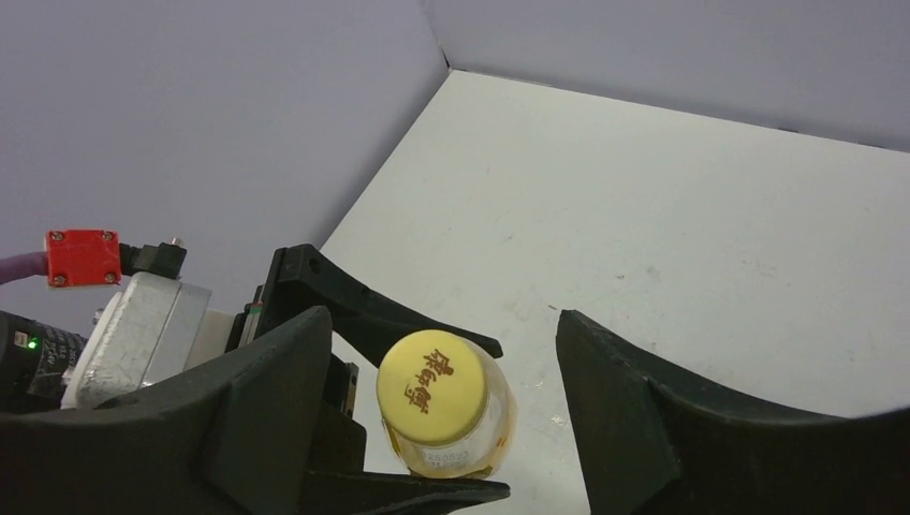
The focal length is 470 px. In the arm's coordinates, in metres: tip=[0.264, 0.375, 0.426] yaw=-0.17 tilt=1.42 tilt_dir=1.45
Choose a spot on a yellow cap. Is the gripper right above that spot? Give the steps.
Yellow cap: pixel (430, 381)
Spot straight below the gripper: (578, 465)
Offset right in the picture: about -0.009 m
Offset up in the picture: about -0.018 m (measured in the arm's xy plane; from this camera angle, the point appears above the landing spot)
Picture right, in the arm's axes = (cos(yaw), sin(yaw)) = (cos(-0.17), sin(-0.17)) = (0.986, -0.169)
Picture up, in the arm's axes = (-sin(yaw), cos(yaw)) = (0.169, 0.986)
Move = offset right * picture right + offset up * picture up = -0.009 * (0.986, -0.169) + (-0.018) * (0.169, 0.986) = (-0.012, -0.016) m
New position = tip + move = (0.264, 0.375) + (-0.012, -0.016) = (0.252, 0.359) m
Distance to move = sqrt((-0.012)^2 + (-0.016)^2) = 0.02000 m
Lined up (within 0.02 m)? 0.02000 >= 0.02, so no
